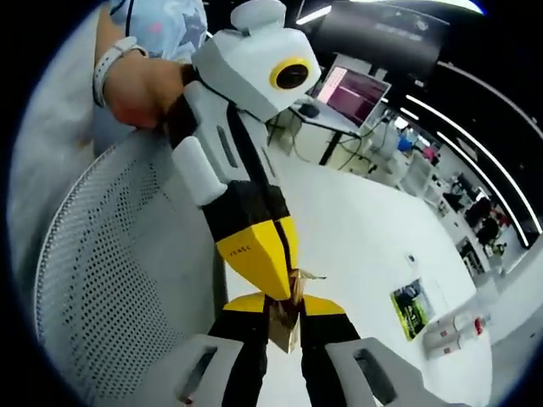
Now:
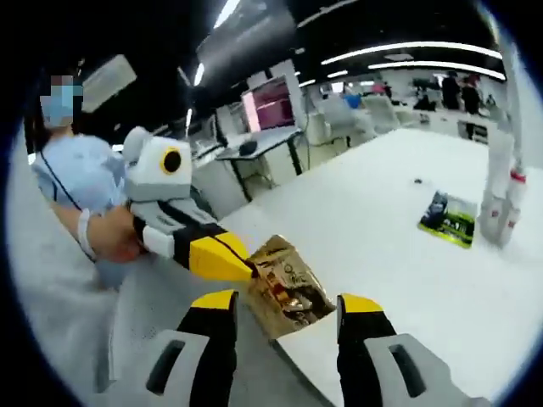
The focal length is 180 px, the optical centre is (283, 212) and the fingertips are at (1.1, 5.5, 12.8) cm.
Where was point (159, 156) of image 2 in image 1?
[284, 57]
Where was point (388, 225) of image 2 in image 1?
[372, 275]
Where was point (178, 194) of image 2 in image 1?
[258, 112]
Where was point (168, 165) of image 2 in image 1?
[281, 76]
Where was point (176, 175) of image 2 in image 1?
[278, 94]
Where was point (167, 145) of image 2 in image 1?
[304, 54]
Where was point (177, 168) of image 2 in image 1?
[288, 88]
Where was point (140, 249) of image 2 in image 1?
[156, 127]
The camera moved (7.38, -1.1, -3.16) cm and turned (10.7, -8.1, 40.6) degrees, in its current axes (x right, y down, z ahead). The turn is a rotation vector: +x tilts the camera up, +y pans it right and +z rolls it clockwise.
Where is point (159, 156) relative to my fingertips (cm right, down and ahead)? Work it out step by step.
In image 1: (284, 57)
Lens distortion: too large to triangulate
Estimated depth ≈ 13.7 cm
Right of the camera ≈ -11.8 cm
Down from the camera ≈ -5.4 cm
Offset = (right, down, depth) − fingertips = (-11.8, -5.4, 13.7) − (1.1, 5.5, 12.8) = (-12.9, -10.9, 0.9) cm
Between the fingers? no
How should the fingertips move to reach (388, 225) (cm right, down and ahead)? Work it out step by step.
In image 1: (372, 275)
Lens distortion: too large to triangulate
Estimated depth ≈ 28.8 cm
Right of the camera ≈ 19.2 cm
Down from the camera ≈ 2.5 cm
Offset = (right, down, depth) − fingertips = (19.2, 2.5, 28.8) − (1.1, 5.5, 12.8) = (18.1, -3.0, 16.0) cm
Between the fingers? no
